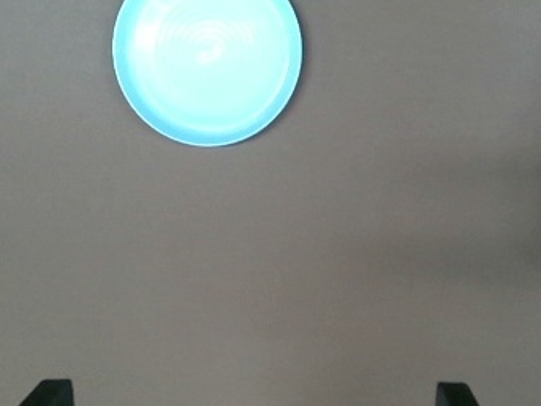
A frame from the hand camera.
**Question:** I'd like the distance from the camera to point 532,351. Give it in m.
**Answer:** about 0.65 m

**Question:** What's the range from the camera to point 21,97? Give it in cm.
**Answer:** about 63 cm

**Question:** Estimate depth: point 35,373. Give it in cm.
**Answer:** about 69 cm

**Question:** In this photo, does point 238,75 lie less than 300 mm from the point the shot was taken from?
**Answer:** no

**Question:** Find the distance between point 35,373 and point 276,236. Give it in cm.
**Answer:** about 31 cm

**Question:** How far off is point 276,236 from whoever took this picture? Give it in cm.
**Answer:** about 64 cm

